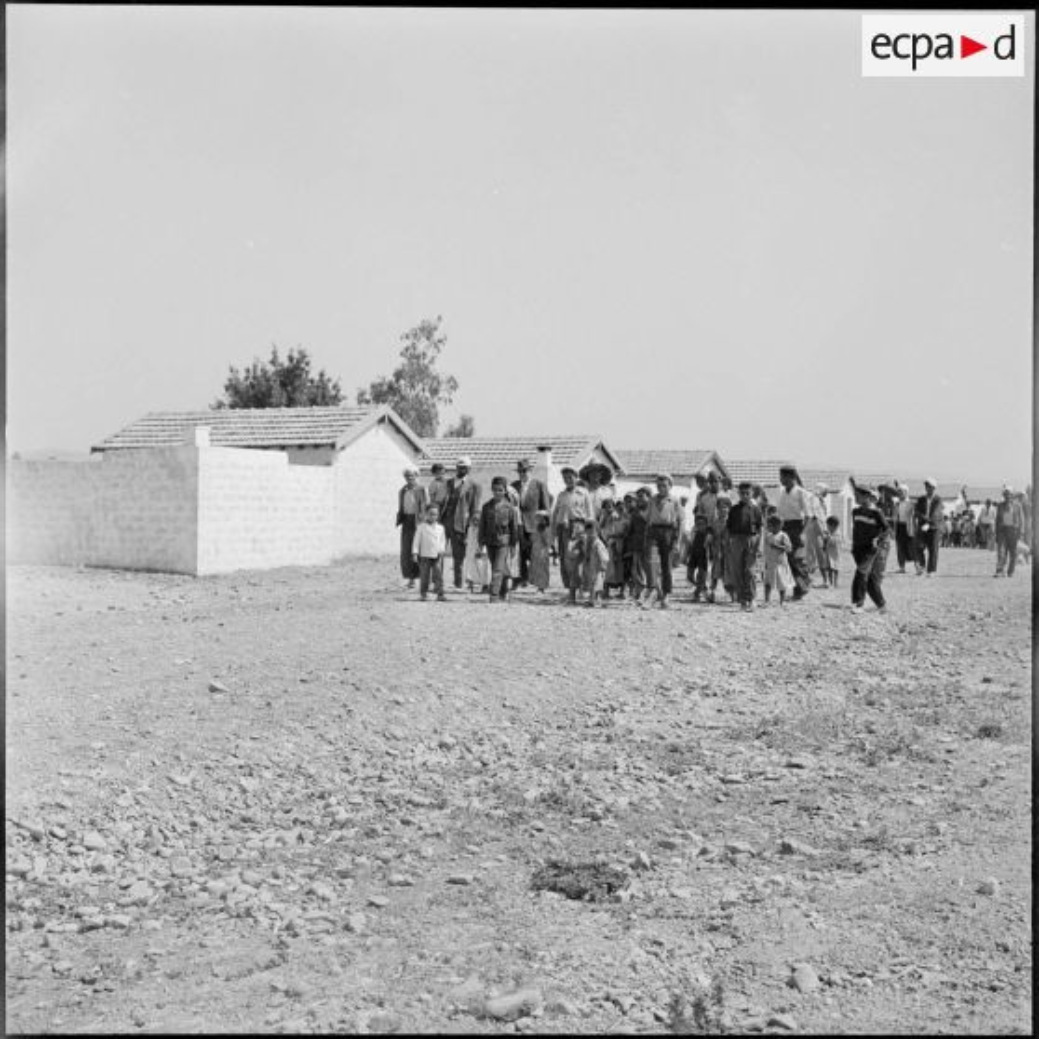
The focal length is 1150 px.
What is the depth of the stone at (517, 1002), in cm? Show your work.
Opposite edges: (485, 1013), (542, 997)
Real span ~ 19.1 cm
Apparent span = sqrt((542 - 485)**2 + (1013 - 997)**2) = 59 px
Depth = focal length * real span / apparent span = 1150 * 19.1 / 59 = 372.3 cm
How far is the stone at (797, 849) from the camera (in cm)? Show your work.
Opposite edges: (779, 845), (818, 852)
Real span ~ 17.9 cm
Apparent span = sqrt((818 - 779)**2 + (852 - 845)**2) = 40 px
Depth = focal length * real span / apparent span = 1150 * 17.9 / 40 = 514.6 cm
